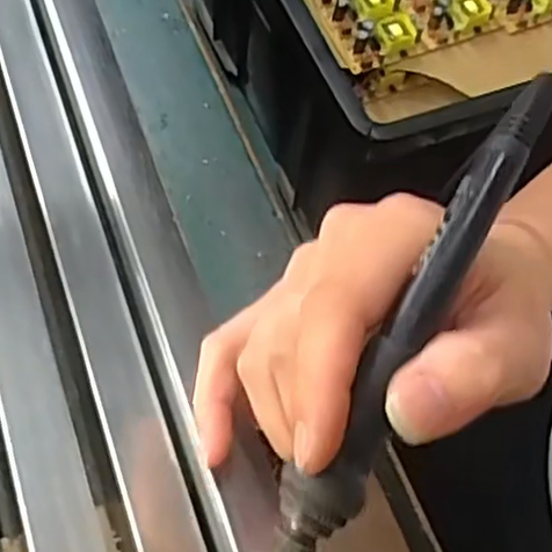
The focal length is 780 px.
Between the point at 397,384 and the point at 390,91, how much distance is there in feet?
1.624

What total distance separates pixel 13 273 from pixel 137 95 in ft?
0.506

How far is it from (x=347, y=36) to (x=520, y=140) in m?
0.456

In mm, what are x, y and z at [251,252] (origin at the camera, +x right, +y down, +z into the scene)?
(-12, -12, 378)

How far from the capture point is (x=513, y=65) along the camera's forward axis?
2.161 ft

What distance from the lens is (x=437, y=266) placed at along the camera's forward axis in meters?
0.220

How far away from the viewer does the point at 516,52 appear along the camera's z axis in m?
0.671

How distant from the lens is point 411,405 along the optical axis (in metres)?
0.204

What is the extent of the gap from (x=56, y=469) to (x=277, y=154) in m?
0.590

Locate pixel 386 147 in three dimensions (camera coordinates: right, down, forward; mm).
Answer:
(79, -93, 567)

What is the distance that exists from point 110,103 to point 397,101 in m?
0.369

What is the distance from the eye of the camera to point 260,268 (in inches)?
14.79

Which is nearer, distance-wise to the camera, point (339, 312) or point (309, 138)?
point (339, 312)

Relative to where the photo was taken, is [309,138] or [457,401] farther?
[309,138]

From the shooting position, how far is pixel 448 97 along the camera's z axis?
673 mm

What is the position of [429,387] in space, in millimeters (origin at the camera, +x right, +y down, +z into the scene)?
(39, 29, 206)

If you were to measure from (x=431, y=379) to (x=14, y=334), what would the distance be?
15.7 centimetres

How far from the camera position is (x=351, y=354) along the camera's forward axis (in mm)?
211

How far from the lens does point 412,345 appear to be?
0.713ft

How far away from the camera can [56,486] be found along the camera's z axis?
26.4 cm
